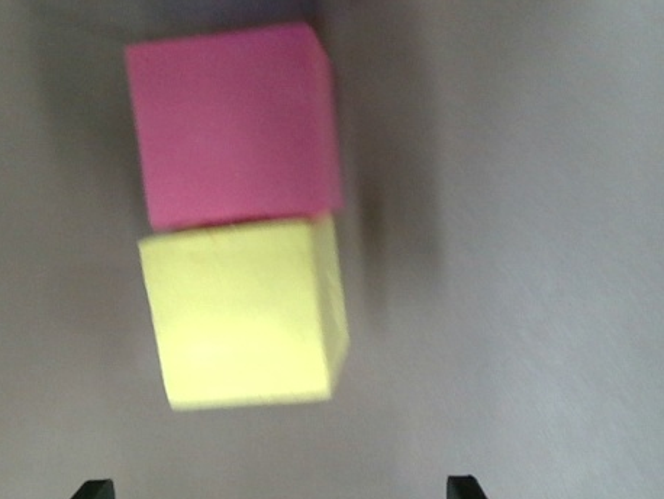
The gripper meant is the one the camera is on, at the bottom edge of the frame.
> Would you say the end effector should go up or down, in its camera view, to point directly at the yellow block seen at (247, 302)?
Up
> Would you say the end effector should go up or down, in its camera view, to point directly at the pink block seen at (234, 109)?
Up
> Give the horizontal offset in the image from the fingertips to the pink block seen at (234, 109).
Left by 1.6 cm
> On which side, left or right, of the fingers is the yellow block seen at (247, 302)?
Left
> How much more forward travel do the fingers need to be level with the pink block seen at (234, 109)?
Roughly 2.4 cm
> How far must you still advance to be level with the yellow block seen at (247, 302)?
Roughly 2.4 cm
